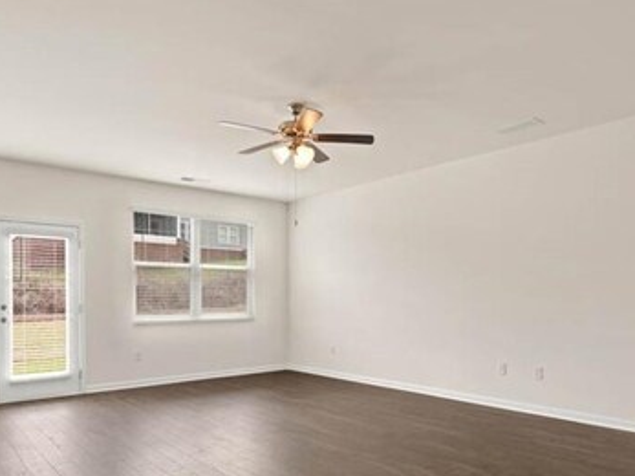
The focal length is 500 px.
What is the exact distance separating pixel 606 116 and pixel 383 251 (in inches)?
125

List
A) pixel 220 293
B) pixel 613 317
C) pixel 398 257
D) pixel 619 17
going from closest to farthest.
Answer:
1. pixel 619 17
2. pixel 613 317
3. pixel 398 257
4. pixel 220 293

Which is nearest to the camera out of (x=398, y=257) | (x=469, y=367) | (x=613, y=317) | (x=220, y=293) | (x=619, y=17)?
(x=619, y=17)

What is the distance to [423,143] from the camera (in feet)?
17.2

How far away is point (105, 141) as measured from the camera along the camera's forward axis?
213 inches

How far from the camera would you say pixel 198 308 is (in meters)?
7.49

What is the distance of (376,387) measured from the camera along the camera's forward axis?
6.47 meters

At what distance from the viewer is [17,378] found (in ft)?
19.7

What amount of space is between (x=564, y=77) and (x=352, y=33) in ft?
5.38

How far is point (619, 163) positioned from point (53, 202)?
615cm

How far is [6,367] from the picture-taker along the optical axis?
596 cm

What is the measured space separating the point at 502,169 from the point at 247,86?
2934 mm

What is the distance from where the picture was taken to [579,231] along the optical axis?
464 cm

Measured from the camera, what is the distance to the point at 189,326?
7.34m

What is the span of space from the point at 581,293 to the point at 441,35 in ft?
9.49

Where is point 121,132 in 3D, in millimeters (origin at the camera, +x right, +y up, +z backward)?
(-1795, 947, -5106)

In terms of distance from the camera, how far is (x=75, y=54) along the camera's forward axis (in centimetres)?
354

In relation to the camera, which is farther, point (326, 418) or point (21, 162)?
point (21, 162)

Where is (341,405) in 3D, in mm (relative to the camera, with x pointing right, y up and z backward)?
(281, -1870, -5412)

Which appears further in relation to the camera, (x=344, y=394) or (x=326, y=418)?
(x=344, y=394)

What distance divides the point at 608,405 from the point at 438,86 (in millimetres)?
3219

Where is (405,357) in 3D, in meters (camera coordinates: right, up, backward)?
(1.15, -1.56, -6.28)

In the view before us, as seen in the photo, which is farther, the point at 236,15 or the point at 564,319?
the point at 564,319
